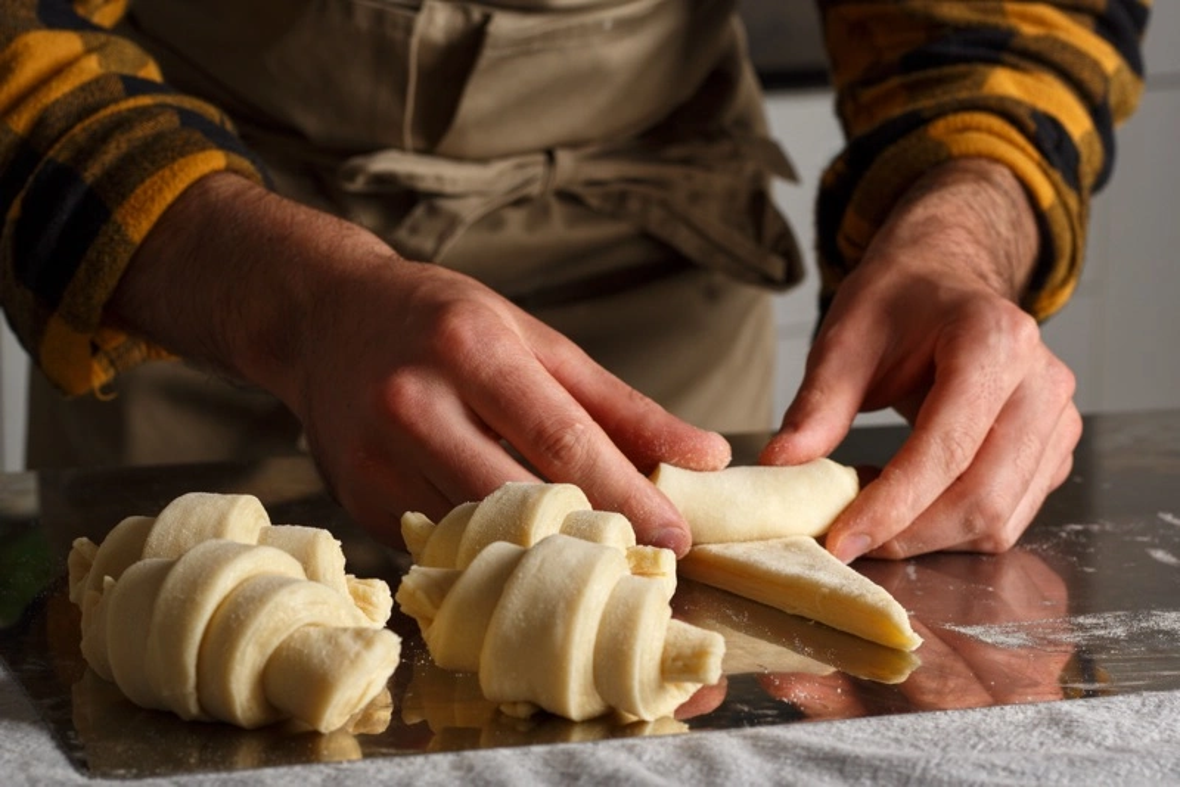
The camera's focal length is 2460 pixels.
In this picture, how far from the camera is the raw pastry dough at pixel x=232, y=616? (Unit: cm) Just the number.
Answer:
79.2
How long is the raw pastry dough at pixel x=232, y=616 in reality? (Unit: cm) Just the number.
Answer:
11.0
